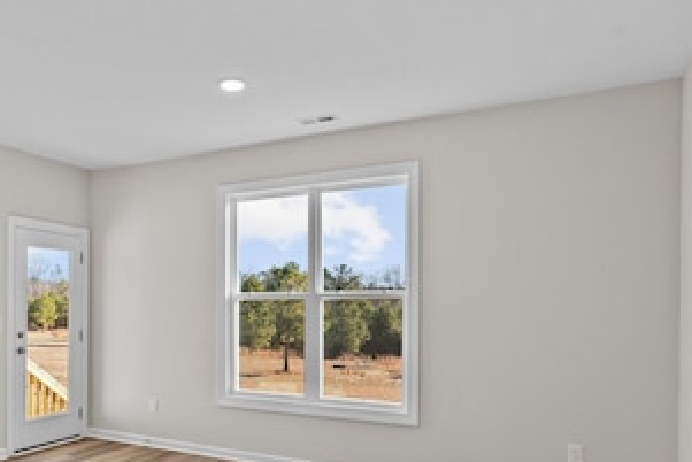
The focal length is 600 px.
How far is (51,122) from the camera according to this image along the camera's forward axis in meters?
4.14

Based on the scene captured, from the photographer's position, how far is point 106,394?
17.2 feet

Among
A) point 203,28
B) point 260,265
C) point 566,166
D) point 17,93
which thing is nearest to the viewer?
point 203,28

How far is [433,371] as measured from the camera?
430 centimetres

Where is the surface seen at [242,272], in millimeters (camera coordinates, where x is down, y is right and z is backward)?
(364, -904, -5032)

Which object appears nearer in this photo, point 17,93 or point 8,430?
point 17,93

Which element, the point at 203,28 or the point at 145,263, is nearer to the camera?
the point at 203,28

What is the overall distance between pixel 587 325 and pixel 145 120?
3.19 meters

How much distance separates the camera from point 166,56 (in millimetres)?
3230

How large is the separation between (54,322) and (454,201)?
3534 millimetres

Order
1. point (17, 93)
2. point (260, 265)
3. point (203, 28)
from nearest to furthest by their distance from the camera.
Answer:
point (203, 28) < point (17, 93) < point (260, 265)

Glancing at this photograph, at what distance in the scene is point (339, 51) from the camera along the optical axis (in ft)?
11.0

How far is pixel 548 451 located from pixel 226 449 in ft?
7.88

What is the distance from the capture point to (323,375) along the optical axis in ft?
15.3

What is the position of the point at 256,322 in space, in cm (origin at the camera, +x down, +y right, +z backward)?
(78, -77, -493)

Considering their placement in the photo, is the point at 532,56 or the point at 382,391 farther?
the point at 382,391

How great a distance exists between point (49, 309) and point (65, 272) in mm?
402

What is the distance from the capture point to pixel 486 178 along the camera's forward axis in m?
4.36

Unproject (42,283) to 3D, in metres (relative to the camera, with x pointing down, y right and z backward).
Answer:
(0.46, -2.71, -4.92)

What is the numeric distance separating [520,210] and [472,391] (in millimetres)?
1230

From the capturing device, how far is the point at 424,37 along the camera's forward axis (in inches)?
129

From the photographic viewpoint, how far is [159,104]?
393cm

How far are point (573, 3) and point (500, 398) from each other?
2.34 m
